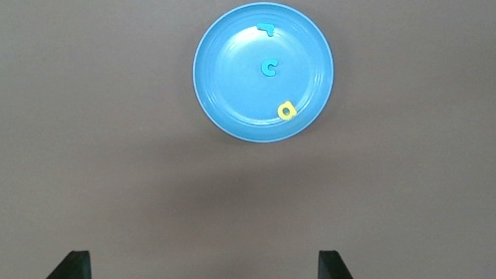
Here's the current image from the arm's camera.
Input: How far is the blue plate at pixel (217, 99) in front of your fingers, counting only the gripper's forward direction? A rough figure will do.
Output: 41 cm or so.
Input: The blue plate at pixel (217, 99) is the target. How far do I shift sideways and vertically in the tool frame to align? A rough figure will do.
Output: Move 1 cm left and 5 cm up.
